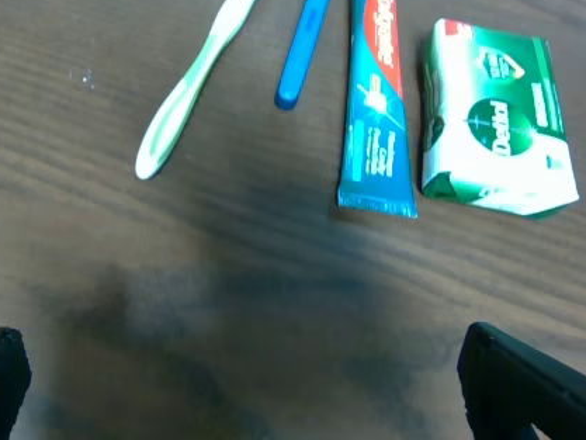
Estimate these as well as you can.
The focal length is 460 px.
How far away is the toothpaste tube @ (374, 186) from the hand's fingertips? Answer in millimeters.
The straight-line distance between the gripper tips and the toothpaste tube @ (374, 186) is 115 mm.
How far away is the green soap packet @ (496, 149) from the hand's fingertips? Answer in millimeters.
The straight-line distance between the gripper tips and the green soap packet @ (496, 149) is 147 mm.
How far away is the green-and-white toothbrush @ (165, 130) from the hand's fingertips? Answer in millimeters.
The straight-line distance between the gripper tips and the green-and-white toothbrush @ (165, 130) is 114 mm.
